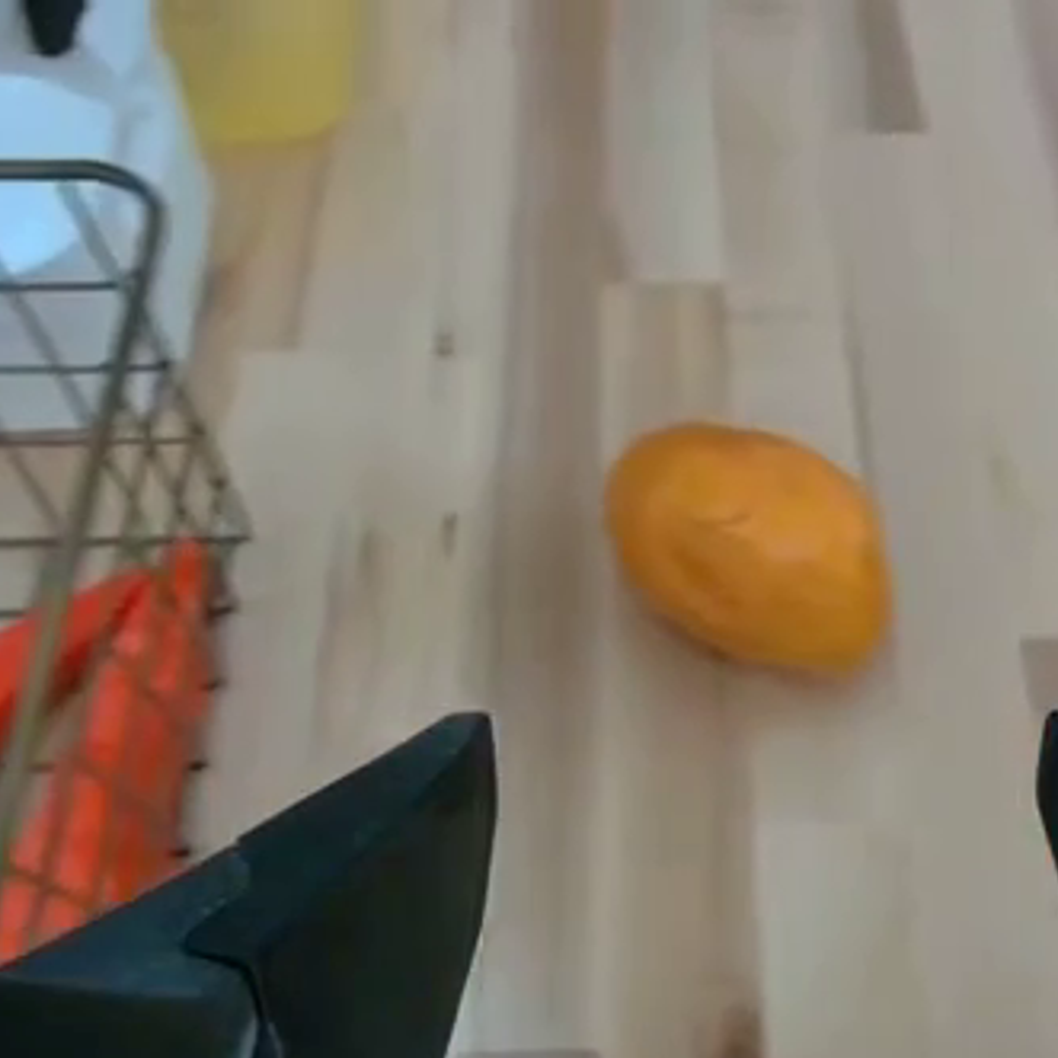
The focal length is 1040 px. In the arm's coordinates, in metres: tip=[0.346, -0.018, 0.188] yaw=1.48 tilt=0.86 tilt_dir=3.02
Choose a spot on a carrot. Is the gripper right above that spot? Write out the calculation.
Carrot: pixel (119, 781)
Going straight down, the gripper lands at: (693, 1006)
Gap right in the picture ≈ -0.151 m
Gap up in the picture ≈ 0.051 m
Picture right, in the arm's axes = (cos(yaw), sin(yaw)) = (cos(1.48), sin(1.48)) = (0.091, 0.996)
Picture up, in the arm's axes = (-sin(yaw), cos(yaw)) = (-0.996, 0.091)
Move = gap right * picture right + gap up * picture up = -0.151 * (0.091, 0.996) + 0.051 * (-0.996, 0.091) = (-0.065, -0.146) m
New position = tip + move = (0.346, -0.018) + (-0.065, -0.146) = (0.281, -0.164) m
Length of the move = sqrt((-0.065)^2 + (-0.146)^2) = 0.160 m
Lined up (within 0.02 m)? 0.160 >= 0.02, so no
